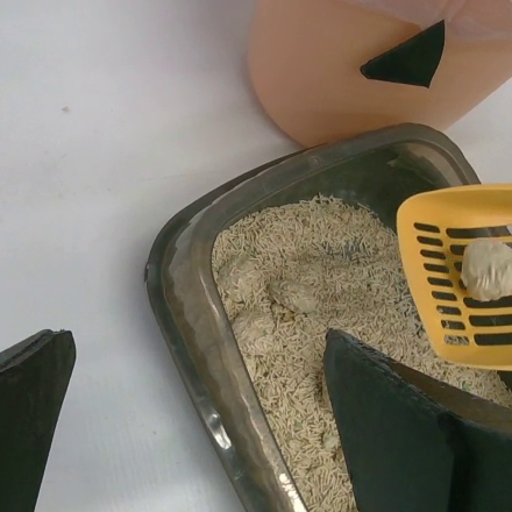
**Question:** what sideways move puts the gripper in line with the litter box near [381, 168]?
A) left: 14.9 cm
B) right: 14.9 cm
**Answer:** B)

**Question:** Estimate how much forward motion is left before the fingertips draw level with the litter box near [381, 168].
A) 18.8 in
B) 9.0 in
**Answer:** B)

